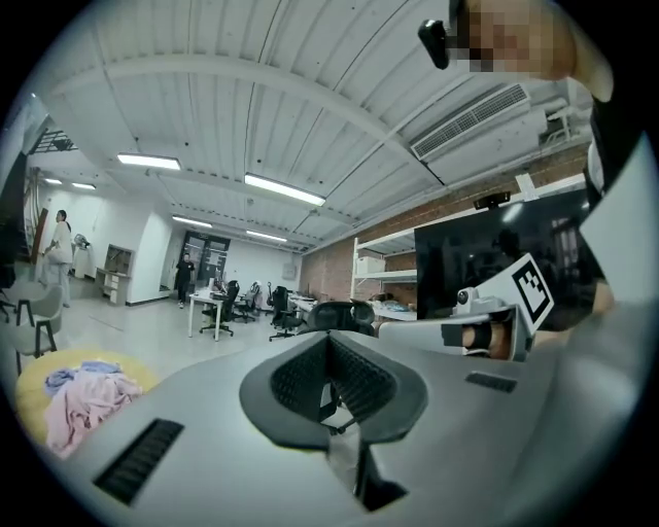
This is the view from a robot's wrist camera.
From where the picture was taken, the surface at [221, 265] is about four hundred forty-five centimetres away.
Looking through the camera, the surface at [359, 201] is about two hundred seventy centimetres away.
In this image, the depth of the surface at [386, 283] is roughly two hundred twenty-nine centimetres.
